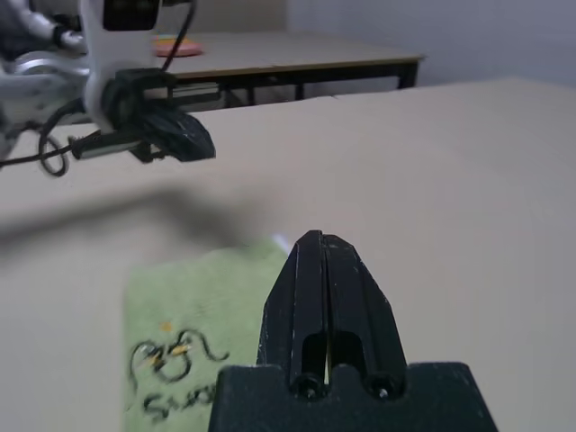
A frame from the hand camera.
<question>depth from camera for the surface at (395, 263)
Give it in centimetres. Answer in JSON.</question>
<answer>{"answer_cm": 30.3}</answer>
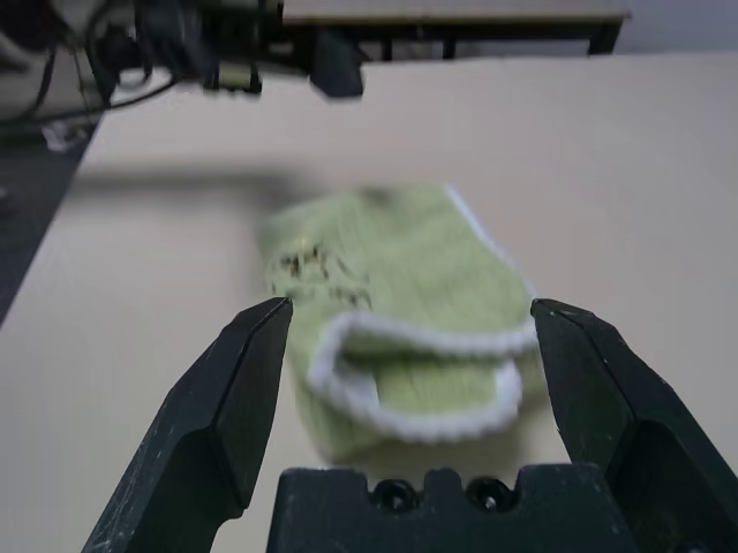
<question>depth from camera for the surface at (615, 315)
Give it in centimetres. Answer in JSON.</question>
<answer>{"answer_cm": 28.2}</answer>
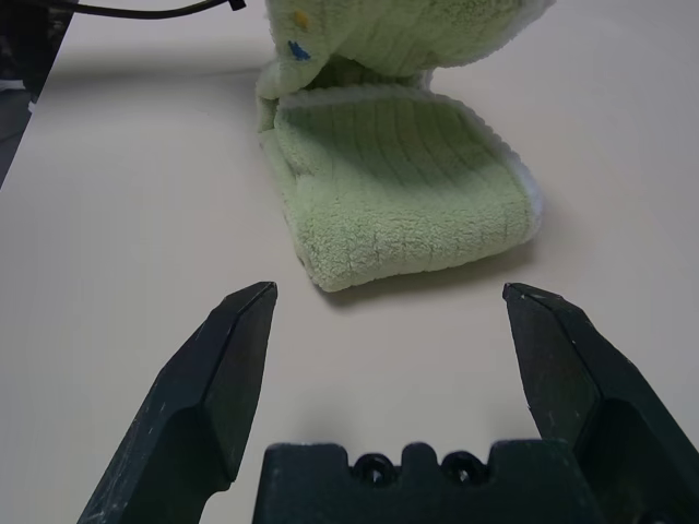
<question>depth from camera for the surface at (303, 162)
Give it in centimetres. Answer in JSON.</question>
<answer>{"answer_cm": 22.9}</answer>
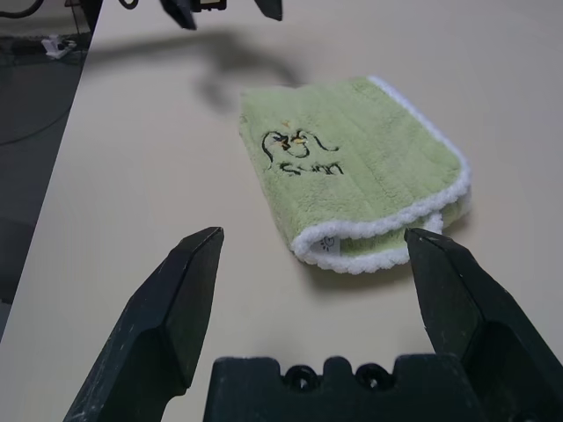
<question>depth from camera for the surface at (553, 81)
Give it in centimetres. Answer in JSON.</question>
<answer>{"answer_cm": 35.9}</answer>
